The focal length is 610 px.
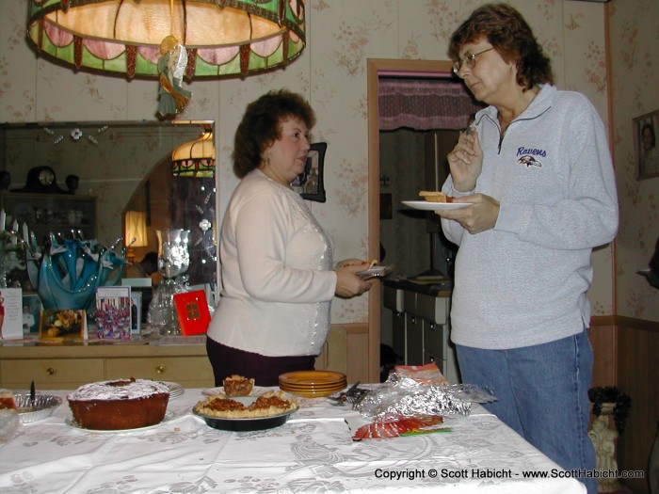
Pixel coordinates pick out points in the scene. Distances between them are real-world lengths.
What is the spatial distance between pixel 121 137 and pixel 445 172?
2.79 metres

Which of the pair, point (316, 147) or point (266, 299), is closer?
point (266, 299)

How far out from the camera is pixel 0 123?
10.0 ft

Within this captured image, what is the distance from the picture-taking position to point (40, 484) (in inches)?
37.9

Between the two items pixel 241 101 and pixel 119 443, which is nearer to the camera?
pixel 119 443

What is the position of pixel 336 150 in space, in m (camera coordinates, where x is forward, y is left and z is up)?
(3.13, -0.04, 0.49)

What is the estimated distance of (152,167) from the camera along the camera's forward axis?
3156 millimetres

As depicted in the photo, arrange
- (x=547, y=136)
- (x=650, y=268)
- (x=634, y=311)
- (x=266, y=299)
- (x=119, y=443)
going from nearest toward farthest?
(x=119, y=443) < (x=547, y=136) < (x=266, y=299) < (x=650, y=268) < (x=634, y=311)

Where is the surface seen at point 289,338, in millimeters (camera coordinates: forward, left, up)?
(1844, 120, -275)

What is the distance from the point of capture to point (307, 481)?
0.95m

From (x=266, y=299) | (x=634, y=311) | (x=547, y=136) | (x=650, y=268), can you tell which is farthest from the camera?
(x=634, y=311)

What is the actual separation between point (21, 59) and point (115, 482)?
272 cm

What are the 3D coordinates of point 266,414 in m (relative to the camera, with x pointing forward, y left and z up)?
(1.20, 0.12, -0.33)

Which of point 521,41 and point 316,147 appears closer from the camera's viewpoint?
point 521,41

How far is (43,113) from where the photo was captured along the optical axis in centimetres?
306

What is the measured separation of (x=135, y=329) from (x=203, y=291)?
365 millimetres

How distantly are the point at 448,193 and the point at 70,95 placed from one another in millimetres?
2186

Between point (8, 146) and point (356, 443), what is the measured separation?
8.90 feet

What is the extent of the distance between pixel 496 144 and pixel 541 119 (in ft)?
0.48

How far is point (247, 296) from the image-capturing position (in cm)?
186

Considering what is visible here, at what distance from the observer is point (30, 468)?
3.30 ft

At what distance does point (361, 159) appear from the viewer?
3.14 metres

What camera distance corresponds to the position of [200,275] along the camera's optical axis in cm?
313
